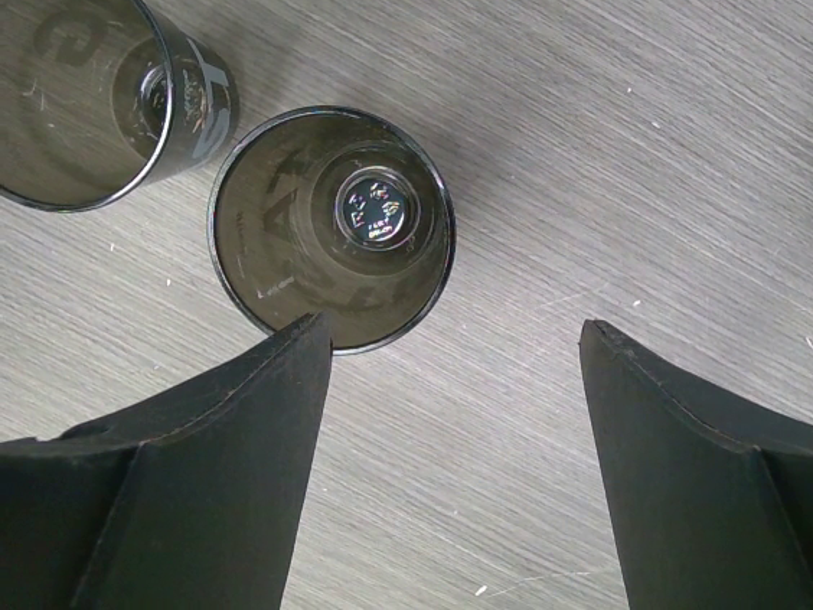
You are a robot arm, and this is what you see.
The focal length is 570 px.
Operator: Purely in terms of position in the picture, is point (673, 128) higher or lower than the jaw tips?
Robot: higher
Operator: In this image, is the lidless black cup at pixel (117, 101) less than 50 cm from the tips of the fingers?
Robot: yes
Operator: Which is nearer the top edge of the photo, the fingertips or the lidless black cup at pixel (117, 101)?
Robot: the lidless black cup at pixel (117, 101)
